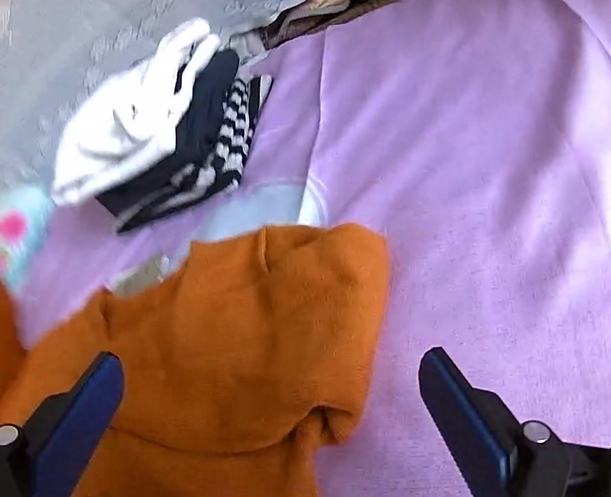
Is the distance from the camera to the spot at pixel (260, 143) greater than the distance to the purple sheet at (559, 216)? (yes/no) yes
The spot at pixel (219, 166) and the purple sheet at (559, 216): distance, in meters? approximately 0.298 meters
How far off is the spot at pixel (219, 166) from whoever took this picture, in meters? approximately 0.361 meters
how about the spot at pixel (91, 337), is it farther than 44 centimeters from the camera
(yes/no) no
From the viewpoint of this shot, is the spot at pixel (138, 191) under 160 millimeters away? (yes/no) no
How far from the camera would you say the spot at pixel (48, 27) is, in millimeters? approximately 533 millimeters
